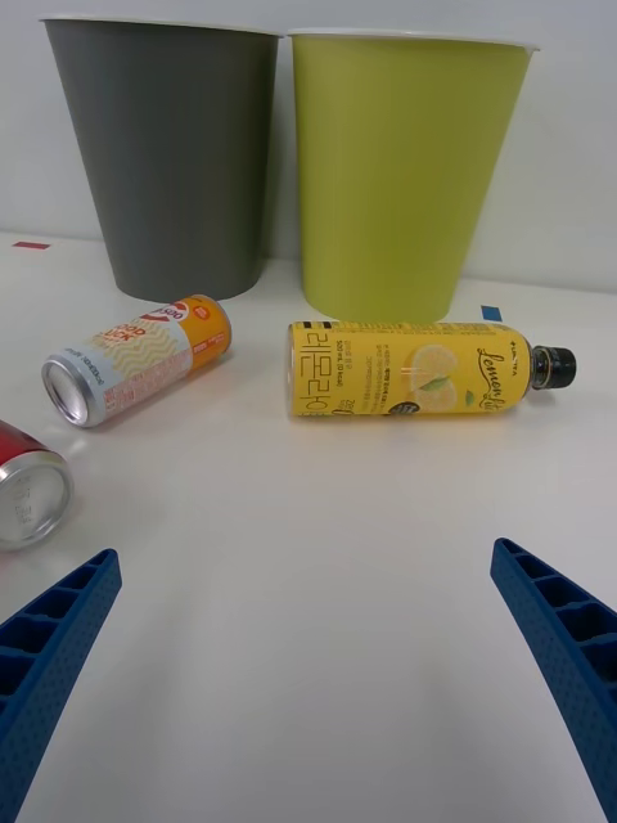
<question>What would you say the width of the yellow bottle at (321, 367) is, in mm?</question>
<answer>To grasp the yellow bottle at (321, 367), the gripper must open about 61 mm.</answer>
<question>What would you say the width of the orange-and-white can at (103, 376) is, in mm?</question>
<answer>To grasp the orange-and-white can at (103, 376), the gripper must open about 51 mm.</answer>
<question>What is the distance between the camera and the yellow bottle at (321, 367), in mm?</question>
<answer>The yellow bottle at (321, 367) appears at a camera distance of 319 mm.</answer>
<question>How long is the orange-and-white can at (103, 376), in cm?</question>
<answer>The estimated length of the orange-and-white can at (103, 376) is 13.7 cm.</answer>
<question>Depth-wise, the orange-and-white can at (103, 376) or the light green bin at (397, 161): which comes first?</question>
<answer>Of the two, the orange-and-white can at (103, 376) and the light green bin at (397, 161), the one nearest the camera is the orange-and-white can.</answer>
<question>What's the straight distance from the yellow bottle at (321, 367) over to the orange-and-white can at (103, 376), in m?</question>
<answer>The distance from the yellow bottle at (321, 367) to the orange-and-white can at (103, 376) is 0.136 m.</answer>
